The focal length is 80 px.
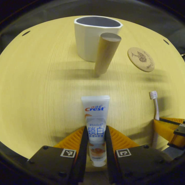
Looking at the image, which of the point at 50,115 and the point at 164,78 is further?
the point at 164,78

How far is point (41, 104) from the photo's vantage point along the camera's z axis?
15.0 cm

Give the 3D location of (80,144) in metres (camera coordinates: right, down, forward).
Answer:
(-0.016, 0.076, 0.086)

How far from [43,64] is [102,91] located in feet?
0.55

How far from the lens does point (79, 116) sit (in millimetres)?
151

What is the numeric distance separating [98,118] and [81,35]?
16.7 centimetres

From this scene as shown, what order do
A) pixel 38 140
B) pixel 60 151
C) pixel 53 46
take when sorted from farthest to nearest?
pixel 53 46 > pixel 38 140 > pixel 60 151

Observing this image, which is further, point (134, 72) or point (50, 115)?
point (134, 72)

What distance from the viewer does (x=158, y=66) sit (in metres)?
0.20

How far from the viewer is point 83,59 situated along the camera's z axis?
0.18 meters

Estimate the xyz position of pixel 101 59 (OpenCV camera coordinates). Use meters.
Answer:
(0.013, -0.054, 0.112)

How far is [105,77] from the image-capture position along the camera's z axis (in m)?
0.17

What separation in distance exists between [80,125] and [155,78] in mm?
248

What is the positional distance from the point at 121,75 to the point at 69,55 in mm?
138

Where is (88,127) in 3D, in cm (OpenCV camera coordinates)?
(-0.8, 6.7, 12.8)

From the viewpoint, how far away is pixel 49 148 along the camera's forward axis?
0.204ft

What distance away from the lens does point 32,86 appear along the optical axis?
0.515 feet

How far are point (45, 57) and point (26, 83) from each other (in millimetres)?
92

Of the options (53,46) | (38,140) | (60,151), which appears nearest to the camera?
(60,151)

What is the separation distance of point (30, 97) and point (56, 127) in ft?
0.32

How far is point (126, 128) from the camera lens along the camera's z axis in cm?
15.2

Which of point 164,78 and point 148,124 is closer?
point 148,124

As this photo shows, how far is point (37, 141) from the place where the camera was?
12.7 centimetres
